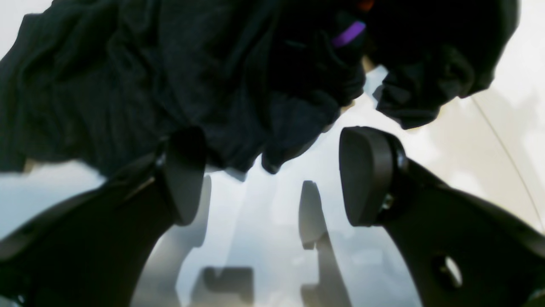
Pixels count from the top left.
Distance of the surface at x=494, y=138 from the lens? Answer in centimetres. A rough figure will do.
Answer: 17 cm
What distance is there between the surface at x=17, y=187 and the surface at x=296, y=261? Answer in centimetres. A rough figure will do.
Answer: 17 cm
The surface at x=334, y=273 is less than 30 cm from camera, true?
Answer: yep
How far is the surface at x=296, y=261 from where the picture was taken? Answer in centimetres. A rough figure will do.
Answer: 14 cm
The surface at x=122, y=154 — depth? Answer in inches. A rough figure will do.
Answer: 6 in
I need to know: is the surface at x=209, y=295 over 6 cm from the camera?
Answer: yep
